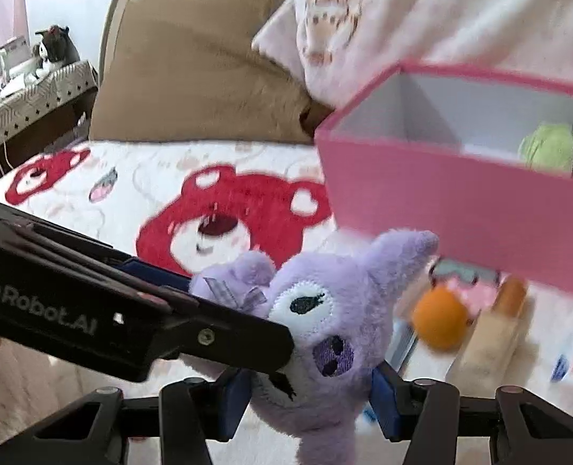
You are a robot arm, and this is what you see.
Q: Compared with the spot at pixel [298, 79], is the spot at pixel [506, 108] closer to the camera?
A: yes
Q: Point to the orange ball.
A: [439, 317]
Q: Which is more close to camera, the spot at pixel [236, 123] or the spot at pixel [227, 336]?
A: the spot at pixel [227, 336]
